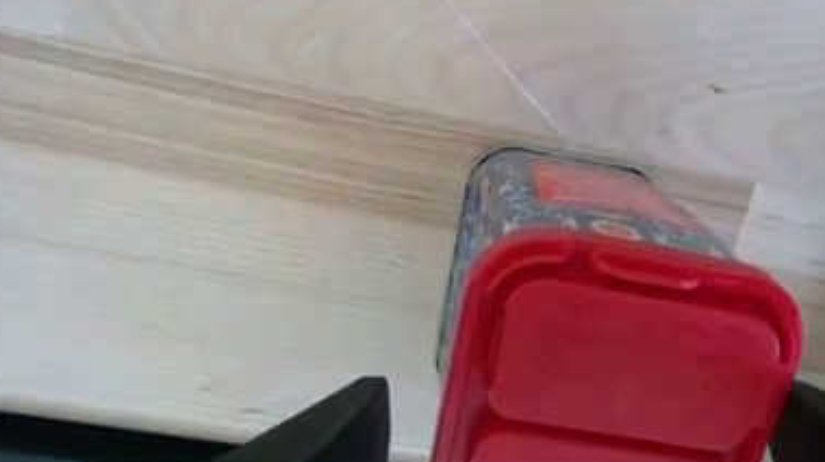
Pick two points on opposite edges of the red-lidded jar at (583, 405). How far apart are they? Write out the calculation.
Physical size ≈ 4.7 cm
Endpoints: (442, 379), (768, 441)
Size in pixels = √((768 - 442)² + (441 - 379)²) = 332 px
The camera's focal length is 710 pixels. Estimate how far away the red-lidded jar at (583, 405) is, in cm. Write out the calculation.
Distance = focal length · physical size / size in pixels = 710 · 4.7 / 332 = 10.1 cm
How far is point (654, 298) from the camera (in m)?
0.093
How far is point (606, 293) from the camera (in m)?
0.092
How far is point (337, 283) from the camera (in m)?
0.173
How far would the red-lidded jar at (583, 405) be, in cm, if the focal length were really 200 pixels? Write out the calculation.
Distance = focal length · physical size / size in pixels = 200 · 4.7 / 332 = 2.8 cm
